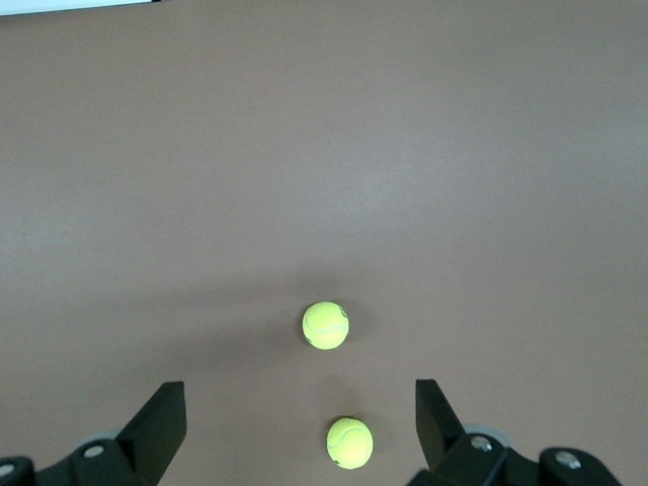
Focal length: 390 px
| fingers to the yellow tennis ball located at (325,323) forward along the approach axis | 36.9 cm. |
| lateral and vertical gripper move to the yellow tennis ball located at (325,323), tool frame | 1.3 cm to the right, 9.2 cm down. |
